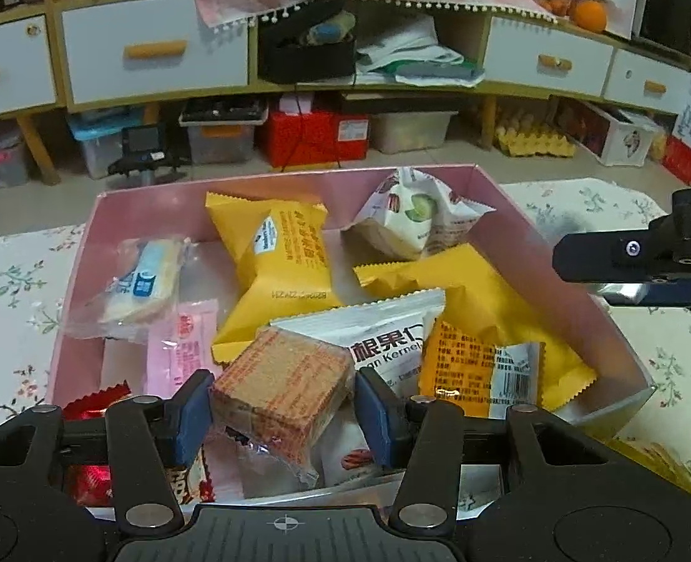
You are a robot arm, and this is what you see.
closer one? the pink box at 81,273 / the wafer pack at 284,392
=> the wafer pack
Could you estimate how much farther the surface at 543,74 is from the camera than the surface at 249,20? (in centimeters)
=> 27.6 cm
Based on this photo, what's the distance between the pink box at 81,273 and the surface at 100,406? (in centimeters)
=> 9.8 cm
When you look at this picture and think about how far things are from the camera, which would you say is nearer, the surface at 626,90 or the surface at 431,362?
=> the surface at 431,362
